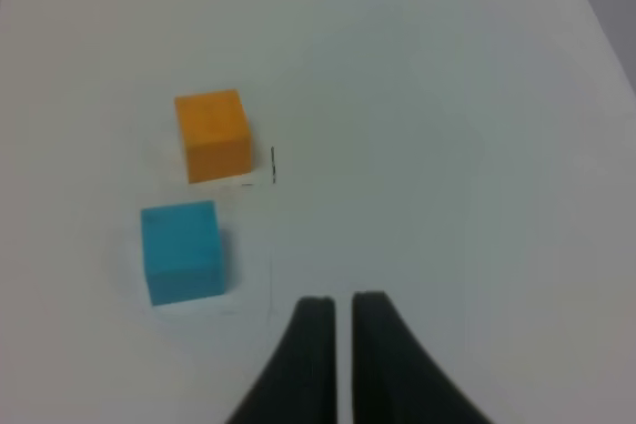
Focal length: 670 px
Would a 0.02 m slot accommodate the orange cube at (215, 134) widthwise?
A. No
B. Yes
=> A.
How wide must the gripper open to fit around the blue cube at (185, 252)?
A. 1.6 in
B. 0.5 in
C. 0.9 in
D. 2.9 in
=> A.
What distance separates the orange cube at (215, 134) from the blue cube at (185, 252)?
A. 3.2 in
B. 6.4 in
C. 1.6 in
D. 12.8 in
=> A.
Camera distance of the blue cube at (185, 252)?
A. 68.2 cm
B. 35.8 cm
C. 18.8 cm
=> B.
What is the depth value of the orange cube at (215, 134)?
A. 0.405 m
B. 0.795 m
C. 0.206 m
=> A.
